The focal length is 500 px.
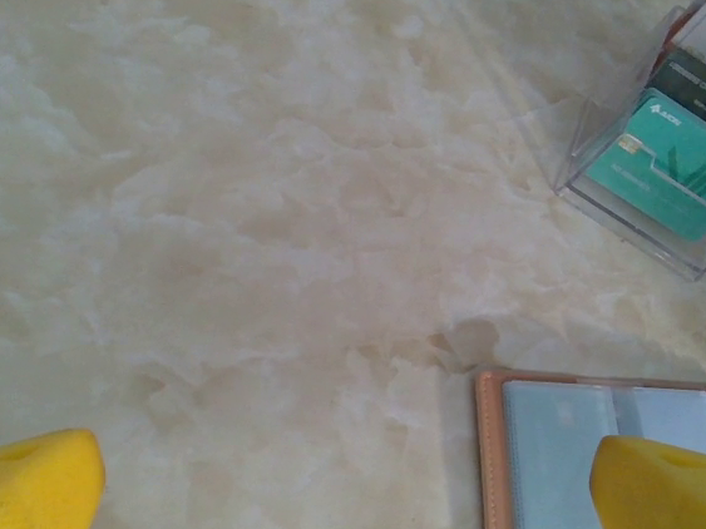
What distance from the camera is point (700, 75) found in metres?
0.284

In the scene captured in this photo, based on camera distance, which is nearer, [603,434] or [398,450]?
[398,450]

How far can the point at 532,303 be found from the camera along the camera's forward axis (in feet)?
0.871

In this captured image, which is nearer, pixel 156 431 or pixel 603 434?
pixel 156 431

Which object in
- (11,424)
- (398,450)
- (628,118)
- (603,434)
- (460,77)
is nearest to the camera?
(11,424)

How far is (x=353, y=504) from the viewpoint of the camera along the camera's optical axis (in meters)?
0.202

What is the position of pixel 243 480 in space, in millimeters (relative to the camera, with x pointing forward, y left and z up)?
(193, 44, -87)

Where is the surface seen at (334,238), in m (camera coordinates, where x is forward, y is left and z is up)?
(0.245, 0.009, 0.013)

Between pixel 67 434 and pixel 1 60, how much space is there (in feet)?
0.736

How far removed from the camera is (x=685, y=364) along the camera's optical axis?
28.1 centimetres

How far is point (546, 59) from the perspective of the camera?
1.128 ft

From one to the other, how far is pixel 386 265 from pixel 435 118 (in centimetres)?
10.3

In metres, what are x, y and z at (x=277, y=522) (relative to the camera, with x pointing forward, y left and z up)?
(0.191, 0.030, -0.102)

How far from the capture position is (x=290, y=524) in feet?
0.631

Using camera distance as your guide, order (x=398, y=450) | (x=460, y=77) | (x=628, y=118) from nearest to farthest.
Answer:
(x=398, y=450), (x=628, y=118), (x=460, y=77)

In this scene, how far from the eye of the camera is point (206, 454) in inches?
7.60

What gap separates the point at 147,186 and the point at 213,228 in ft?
0.120

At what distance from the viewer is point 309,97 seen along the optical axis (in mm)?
273

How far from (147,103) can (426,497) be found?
0.227m

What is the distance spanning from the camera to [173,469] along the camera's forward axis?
18.8 centimetres

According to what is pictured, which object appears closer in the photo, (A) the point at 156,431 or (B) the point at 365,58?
(A) the point at 156,431

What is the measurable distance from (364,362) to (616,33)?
13.10 inches

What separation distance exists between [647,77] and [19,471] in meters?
0.331
